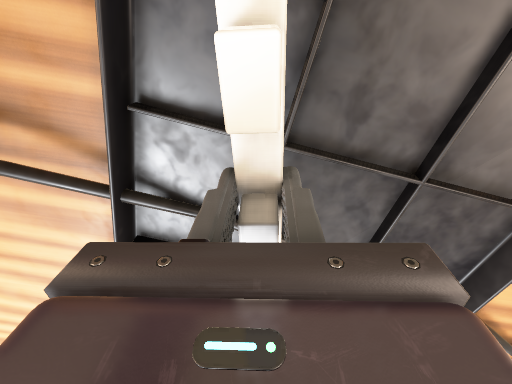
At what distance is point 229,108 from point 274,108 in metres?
0.017

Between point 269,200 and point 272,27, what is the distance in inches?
3.38

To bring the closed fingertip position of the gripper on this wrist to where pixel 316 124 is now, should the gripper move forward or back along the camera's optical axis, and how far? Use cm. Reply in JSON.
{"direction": "forward", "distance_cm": 8.1}

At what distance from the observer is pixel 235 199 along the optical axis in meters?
0.141

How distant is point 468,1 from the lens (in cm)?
19.0

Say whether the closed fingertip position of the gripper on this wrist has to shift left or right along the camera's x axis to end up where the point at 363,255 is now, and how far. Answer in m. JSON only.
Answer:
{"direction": "right", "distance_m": 0.029}

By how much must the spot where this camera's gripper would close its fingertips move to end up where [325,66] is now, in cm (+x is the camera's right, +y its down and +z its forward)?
(6.0, -10.5, 5.4)

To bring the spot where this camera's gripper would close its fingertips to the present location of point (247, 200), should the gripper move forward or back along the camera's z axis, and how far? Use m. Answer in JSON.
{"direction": "back", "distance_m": 0.022}

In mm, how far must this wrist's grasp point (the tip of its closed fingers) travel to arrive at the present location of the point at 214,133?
115

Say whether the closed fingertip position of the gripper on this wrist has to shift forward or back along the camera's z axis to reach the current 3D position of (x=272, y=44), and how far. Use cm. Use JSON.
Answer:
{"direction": "back", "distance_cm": 8.6}

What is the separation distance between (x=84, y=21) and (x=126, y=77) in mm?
56

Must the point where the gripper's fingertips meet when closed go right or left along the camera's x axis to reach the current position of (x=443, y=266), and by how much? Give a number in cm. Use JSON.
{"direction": "right", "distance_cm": 4.9}

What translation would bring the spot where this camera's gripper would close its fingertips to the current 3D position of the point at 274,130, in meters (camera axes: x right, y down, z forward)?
(0.004, -0.016, -0.069)

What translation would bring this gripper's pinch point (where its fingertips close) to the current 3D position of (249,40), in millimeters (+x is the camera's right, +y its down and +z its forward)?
(-5, -40, -87)

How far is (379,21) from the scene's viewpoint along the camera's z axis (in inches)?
7.85

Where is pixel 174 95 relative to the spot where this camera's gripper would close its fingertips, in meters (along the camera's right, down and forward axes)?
(-0.083, -0.087, 0.073)

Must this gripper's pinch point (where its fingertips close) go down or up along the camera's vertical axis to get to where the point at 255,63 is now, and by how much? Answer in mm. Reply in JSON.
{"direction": "up", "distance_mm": 35}

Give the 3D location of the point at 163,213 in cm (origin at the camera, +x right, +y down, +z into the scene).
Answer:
(-12.0, 2.8, 31.2)

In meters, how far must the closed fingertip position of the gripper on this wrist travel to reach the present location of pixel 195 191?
0.150

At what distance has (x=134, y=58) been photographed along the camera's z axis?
0.222 metres
